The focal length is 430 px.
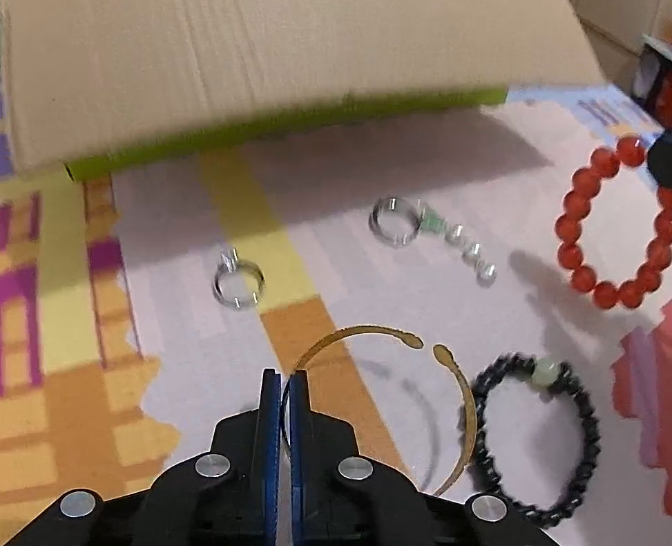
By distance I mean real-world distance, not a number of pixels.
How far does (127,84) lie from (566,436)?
205 millimetres

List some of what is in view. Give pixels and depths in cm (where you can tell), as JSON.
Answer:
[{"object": "open cardboard box", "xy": [274, 43], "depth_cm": 13.6}, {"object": "black beaded bracelet", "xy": [536, 443]}, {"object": "small silver ring", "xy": [237, 285]}, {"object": "gold open bangle", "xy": [454, 381]}]

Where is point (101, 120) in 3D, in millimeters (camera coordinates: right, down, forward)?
(-74, -50, 116)

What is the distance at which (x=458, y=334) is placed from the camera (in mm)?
166

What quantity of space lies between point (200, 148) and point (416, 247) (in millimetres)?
126

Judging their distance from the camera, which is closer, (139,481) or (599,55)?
(139,481)

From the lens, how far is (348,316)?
16.5 cm

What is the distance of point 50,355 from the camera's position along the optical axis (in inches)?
5.36

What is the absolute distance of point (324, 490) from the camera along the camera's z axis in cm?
7.4

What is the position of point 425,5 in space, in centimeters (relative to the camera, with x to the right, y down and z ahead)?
(4.3, -11.7, 16.0)

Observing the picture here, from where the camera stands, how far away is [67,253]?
167 millimetres

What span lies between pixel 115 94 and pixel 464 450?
16.9 centimetres

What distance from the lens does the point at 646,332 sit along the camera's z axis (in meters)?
0.180

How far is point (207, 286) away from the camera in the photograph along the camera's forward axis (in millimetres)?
166

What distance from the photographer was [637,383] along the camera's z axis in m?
0.161

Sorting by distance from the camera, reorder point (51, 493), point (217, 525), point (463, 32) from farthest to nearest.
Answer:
point (463, 32), point (51, 493), point (217, 525)

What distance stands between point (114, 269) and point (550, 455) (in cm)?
19.3

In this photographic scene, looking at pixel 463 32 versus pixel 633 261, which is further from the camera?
pixel 633 261
